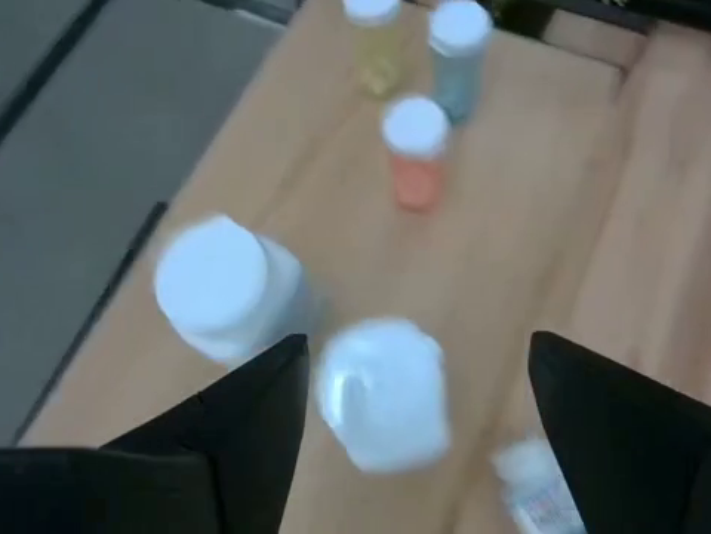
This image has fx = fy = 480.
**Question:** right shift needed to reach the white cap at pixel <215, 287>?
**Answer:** No

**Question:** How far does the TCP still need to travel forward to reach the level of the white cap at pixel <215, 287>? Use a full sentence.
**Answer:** Projected onto the approach axis, the distance from the fingertips to the white cap at pixel <215, 287> comes to 1.9 in.

